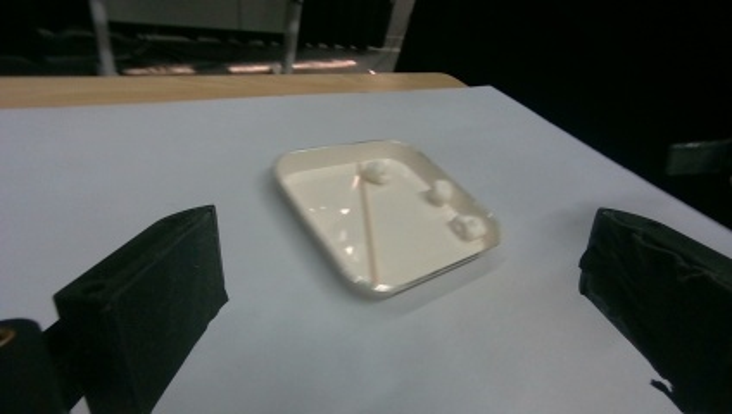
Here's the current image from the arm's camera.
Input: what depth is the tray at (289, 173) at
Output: 0.309 meters
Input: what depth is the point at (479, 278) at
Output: 0.280 meters
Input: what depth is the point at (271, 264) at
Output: 0.241 meters
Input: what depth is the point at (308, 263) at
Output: 0.249 meters
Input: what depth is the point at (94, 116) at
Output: 0.309 meters
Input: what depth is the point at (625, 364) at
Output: 0.253 meters
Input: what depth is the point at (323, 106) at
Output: 0.430 meters
